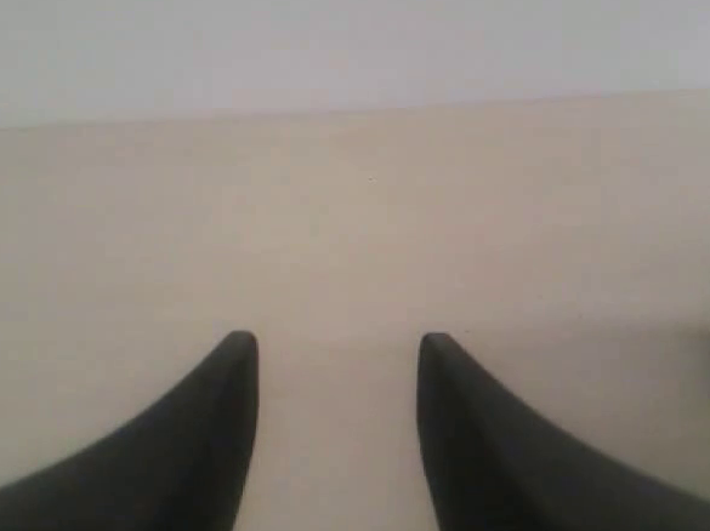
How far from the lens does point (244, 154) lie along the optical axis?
0.607 meters

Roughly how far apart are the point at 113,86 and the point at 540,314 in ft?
1.604

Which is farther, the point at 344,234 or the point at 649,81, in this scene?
the point at 649,81

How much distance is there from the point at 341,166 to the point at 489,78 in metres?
0.224

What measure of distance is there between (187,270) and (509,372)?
241 millimetres

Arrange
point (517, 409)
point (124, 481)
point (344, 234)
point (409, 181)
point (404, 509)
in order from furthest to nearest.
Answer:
point (409, 181) > point (344, 234) > point (404, 509) > point (517, 409) > point (124, 481)

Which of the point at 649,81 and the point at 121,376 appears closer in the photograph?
the point at 121,376

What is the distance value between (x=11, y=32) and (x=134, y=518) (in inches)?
25.39

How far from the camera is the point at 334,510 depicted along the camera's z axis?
0.961ft

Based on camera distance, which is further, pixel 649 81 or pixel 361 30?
pixel 649 81

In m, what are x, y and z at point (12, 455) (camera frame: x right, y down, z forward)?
(-0.180, 0.100, 0.320)

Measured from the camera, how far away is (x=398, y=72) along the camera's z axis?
655 mm

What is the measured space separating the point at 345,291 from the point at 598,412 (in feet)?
0.582

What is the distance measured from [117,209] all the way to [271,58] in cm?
23.1

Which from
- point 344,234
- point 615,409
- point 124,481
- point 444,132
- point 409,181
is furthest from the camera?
point 444,132

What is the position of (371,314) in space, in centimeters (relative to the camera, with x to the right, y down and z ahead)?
(1.1, 3.3, 40.5)

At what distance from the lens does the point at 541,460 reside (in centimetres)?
7.7

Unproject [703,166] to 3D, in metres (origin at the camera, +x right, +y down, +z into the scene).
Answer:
(0.326, -0.093, 0.566)

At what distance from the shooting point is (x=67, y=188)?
0.554 meters

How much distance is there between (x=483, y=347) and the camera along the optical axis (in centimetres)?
38.0

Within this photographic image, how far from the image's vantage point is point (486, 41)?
2.112ft

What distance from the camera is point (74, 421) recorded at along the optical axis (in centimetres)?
33.7

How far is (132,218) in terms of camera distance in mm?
509
